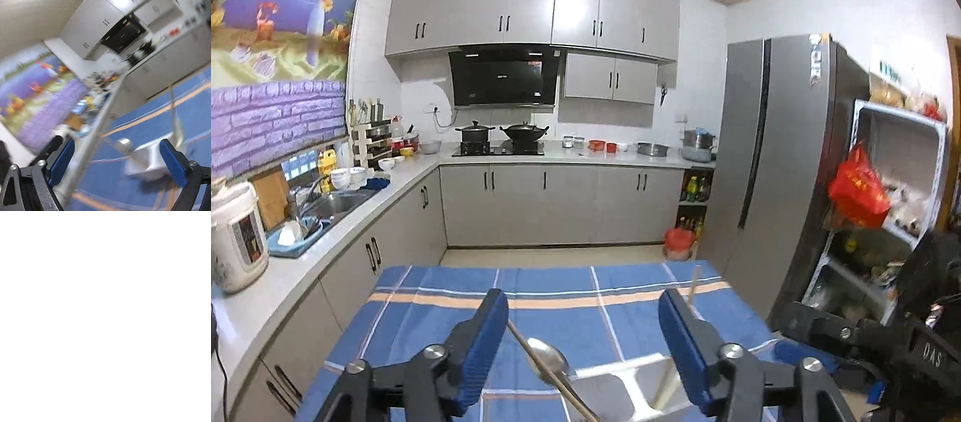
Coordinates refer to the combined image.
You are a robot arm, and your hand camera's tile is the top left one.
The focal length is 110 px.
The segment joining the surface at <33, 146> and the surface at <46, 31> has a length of 7.2 ft.
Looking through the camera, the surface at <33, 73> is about 4.8 ft away.
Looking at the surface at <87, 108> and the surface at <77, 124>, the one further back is the surface at <87, 108>.
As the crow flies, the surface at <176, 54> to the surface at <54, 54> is 7.5 ft.
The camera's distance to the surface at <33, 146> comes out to 3.5 ft.
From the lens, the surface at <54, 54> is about 6.3 ft away.
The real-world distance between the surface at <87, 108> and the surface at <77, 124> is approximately 1.2 ft.
